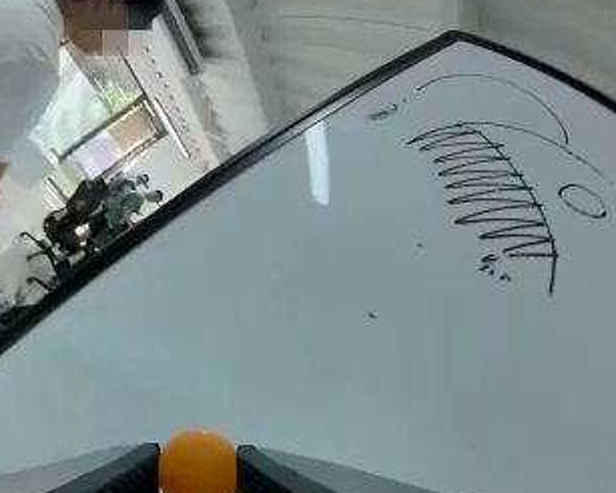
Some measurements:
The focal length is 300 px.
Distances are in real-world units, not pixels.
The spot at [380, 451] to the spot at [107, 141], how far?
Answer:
15.7 ft
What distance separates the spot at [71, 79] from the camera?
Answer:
9.8 ft
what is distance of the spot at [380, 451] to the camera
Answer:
0.4 ft
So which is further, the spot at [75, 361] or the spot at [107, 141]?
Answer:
The spot at [107, 141]
